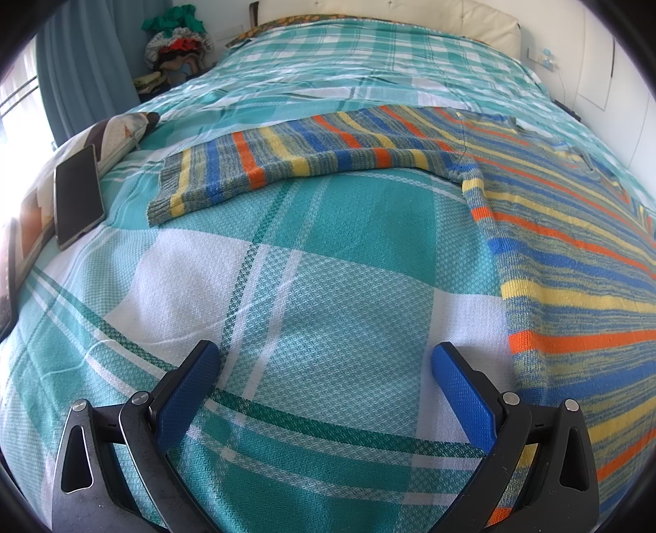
Question: Depth reading at the point at column 464, row 124?
Answer: 214 mm

Question: Which one is more distant from the lens: the point at column 269, row 322 or the point at column 373, row 428?
Answer: the point at column 269, row 322

Question: what depth is the point at column 457, row 402 at
Answer: 68 mm

Question: does the point at column 334, row 175 sit further than 80 mm away from the lens
Answer yes or no.
Answer: yes

Question: Tell me the distance between the camera and the point at column 524, row 180.
Answer: 151 mm

Question: how far away is the point at column 464, row 124 from the point at column 334, row 175
Answer: 193 mm

Question: Give the depth of the point at column 356, row 174 relative to the camera.
Answer: 152 mm

